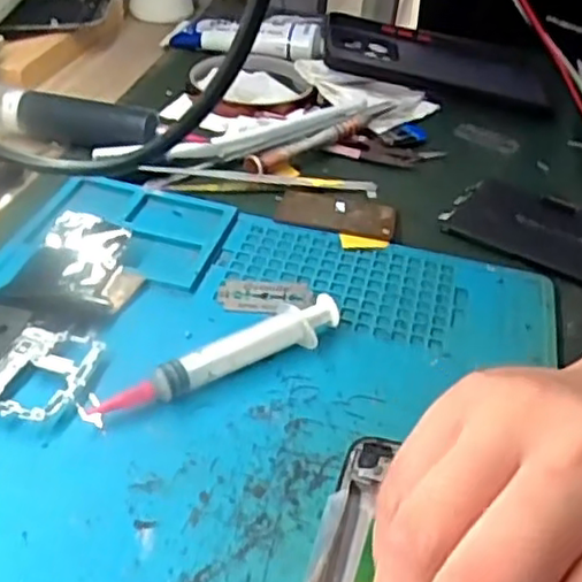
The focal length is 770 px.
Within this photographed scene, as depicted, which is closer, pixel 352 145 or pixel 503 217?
pixel 503 217

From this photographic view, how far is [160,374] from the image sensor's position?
28.4cm

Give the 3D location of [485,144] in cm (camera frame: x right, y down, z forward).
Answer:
(12.2, -9.2, 47.2)

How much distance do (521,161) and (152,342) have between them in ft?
0.873

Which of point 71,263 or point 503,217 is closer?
point 71,263

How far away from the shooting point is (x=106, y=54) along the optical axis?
20.37 inches

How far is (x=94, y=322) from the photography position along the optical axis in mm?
314

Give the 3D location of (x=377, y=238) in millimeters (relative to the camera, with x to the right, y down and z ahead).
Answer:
(43, -26, 377)

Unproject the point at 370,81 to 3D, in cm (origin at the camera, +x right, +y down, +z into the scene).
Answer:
(5.2, -13.8, 49.8)

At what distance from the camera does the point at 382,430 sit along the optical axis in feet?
0.934

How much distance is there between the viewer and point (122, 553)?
241 mm

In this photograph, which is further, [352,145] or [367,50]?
[367,50]

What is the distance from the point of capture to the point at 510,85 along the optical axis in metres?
0.524

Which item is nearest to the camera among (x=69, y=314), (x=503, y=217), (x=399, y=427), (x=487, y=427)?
(x=487, y=427)

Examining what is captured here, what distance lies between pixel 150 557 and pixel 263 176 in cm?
22.5

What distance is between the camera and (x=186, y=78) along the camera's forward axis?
1.620ft

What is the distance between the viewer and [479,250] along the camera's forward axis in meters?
0.379

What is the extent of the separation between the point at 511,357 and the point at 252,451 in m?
0.118

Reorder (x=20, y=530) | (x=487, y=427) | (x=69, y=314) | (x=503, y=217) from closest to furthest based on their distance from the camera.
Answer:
(x=487, y=427)
(x=20, y=530)
(x=69, y=314)
(x=503, y=217)

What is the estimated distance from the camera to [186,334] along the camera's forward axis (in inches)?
12.48

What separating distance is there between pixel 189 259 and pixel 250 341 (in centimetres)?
6.9

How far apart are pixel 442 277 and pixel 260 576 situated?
0.173 m

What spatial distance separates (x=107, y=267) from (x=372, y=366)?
0.122 m
